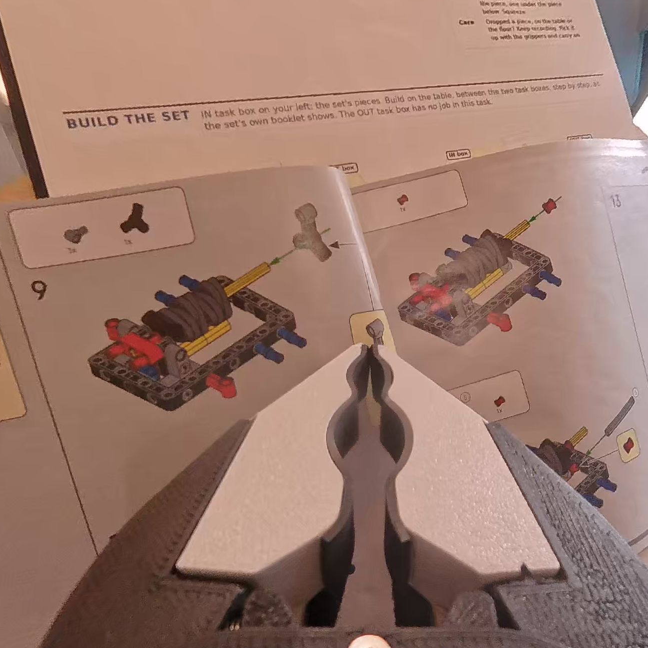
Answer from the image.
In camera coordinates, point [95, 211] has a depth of 15.0 centimetres.
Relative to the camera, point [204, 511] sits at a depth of 7.2 centimetres.
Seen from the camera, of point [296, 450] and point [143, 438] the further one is point [143, 438].
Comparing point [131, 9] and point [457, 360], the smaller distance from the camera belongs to point [457, 360].
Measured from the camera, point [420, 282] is 17.4 centimetres away.
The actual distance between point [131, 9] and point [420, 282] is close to 15.8 centimetres.
